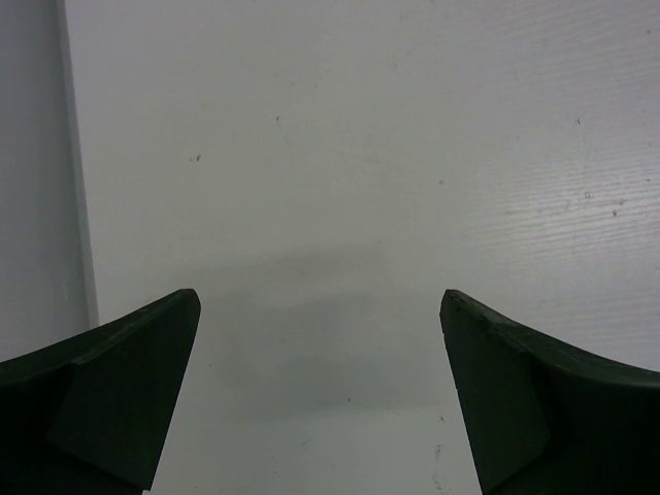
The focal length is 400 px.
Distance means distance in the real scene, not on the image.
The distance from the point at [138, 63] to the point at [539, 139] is 303 millimeters.
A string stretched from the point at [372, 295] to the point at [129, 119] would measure 240 millimeters.
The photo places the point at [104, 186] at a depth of 328 millimeters.
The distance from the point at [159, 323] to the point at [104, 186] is 262 millimeters.
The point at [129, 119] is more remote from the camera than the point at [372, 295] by 55 millimeters.
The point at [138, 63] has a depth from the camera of 319 millimeters.
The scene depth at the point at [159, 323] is 118 millimeters.
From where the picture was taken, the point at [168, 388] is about 124 millimeters away.
